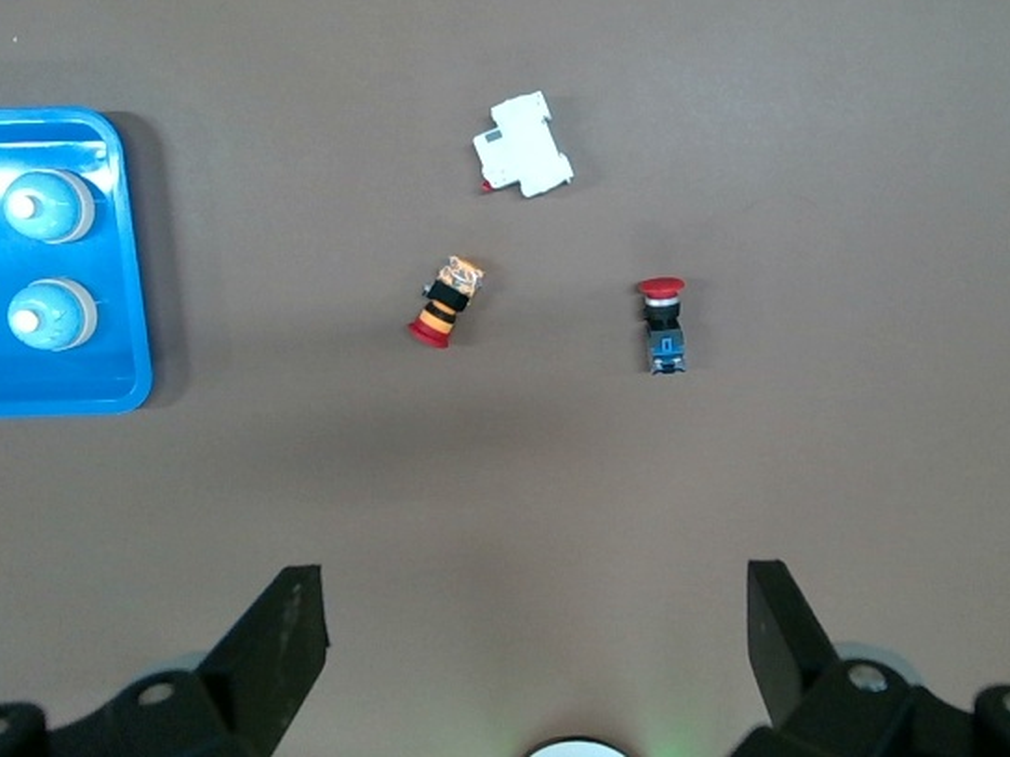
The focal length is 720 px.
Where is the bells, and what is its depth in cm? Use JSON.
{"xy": [45, 207], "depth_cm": 59.5}
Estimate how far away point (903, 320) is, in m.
0.637
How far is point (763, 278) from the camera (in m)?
0.633
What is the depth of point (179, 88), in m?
0.614
